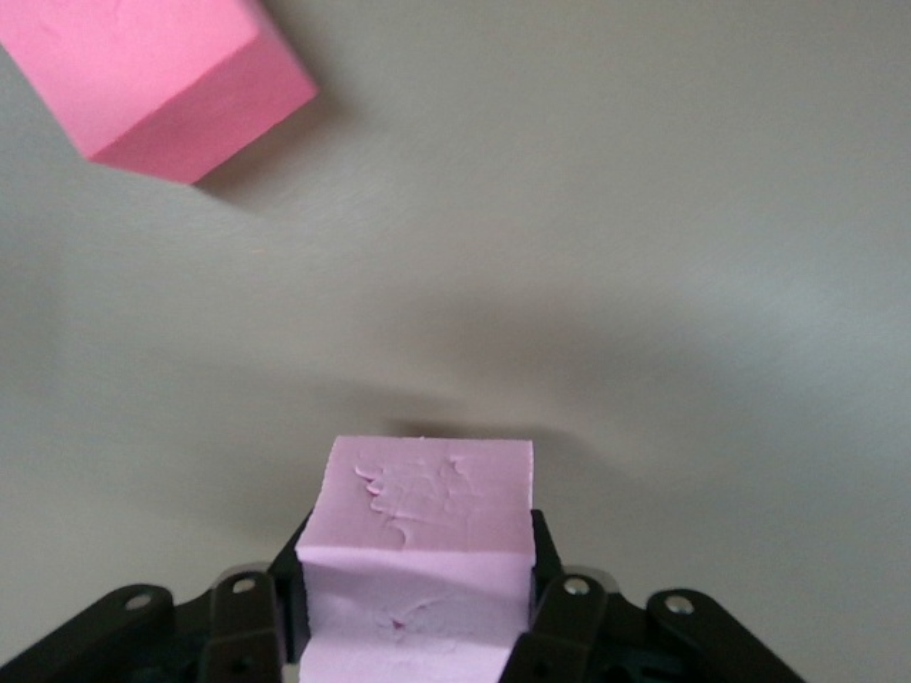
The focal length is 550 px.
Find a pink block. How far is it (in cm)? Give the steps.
Location: (160, 86)
Edges: (39, 91), (315, 91)
Apparent size = 315 − 39 = 276 px
Physical size ≈ 8.1 cm
Depth = focal length × physical size / apparent size = 550 × 8.1 / 276 = 16.1 cm
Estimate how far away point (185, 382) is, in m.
0.22
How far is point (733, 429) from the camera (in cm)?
22.2
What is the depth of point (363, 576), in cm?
12.9
